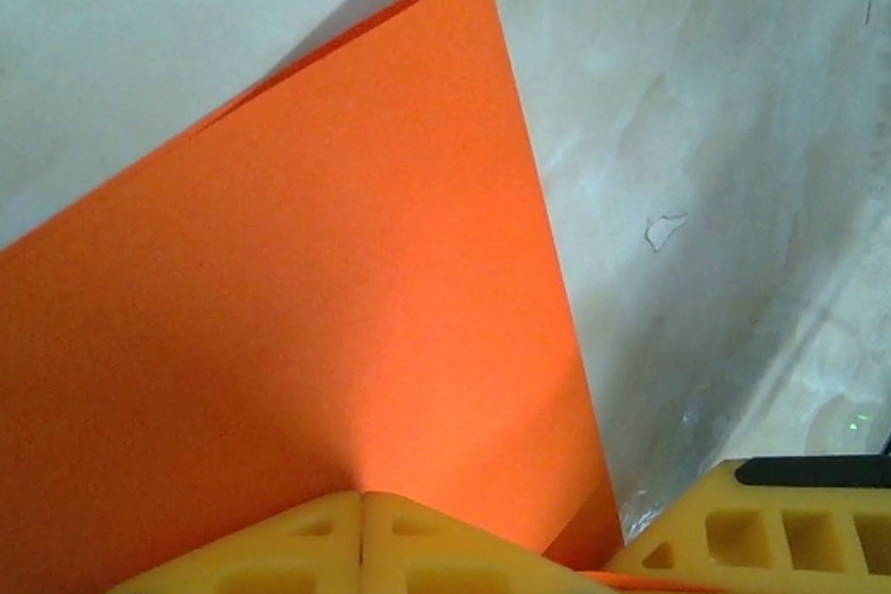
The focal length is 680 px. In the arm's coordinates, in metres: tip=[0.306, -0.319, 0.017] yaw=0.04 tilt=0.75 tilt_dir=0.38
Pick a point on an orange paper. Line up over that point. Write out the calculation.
Orange paper: pixel (307, 305)
Going straight down, the gripper lands at: (355, 525)
Offset right in the picture ≈ -0.010 m
Offset up in the picture ≈ 0.033 m
Picture right, in the arm's axes = (cos(yaw), sin(yaw)) = (cos(0.04), sin(0.04)) = (0.999, 0.040)
Picture up, in the arm's axes = (-sin(yaw), cos(yaw)) = (-0.040, 0.999)
Move = offset right × picture right + offset up × picture up = -0.010 × (0.999, 0.040) + 0.033 × (-0.040, 0.999) = (-0.011, 0.033) m
Target = tip + move = (0.306, -0.319) + (-0.011, 0.033) = (0.295, -0.286) m
Length of the move = √((-0.011)² + 0.033²) = 0.035 m
Lined up already (within 0.02 m)? 0.035 ≥ 0.02, so no
